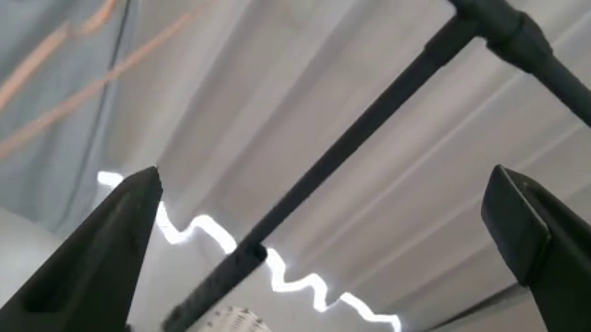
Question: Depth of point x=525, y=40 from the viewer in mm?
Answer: 350

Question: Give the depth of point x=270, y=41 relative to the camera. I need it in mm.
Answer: 1018

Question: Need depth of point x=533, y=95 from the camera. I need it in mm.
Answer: 1033

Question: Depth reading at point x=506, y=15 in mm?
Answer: 340

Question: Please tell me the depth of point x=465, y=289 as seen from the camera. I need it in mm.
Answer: 1500

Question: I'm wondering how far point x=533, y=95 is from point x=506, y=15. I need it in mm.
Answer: 802

